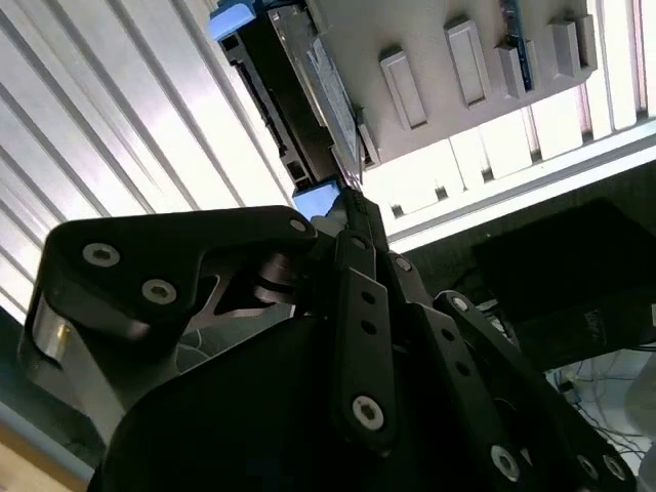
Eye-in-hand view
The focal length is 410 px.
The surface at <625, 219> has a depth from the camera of 1109 millimeters.
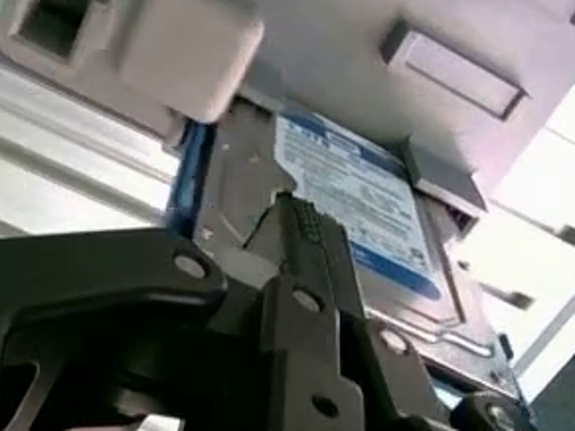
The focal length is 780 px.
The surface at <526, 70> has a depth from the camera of 327 millimeters.
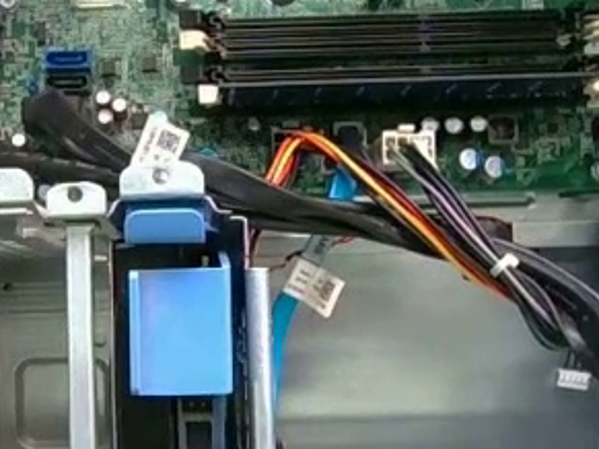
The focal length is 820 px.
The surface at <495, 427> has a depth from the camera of 331 millimeters.
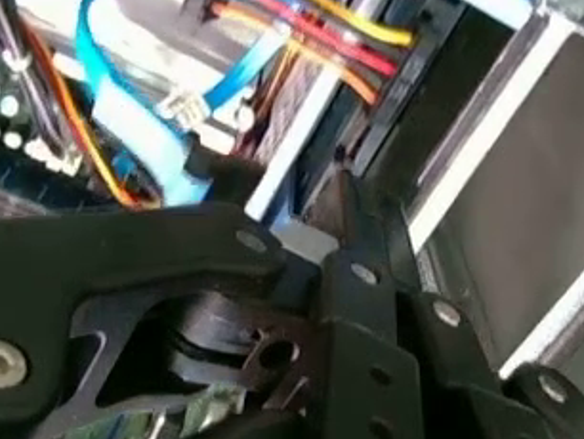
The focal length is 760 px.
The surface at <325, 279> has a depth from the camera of 115 millimeters.
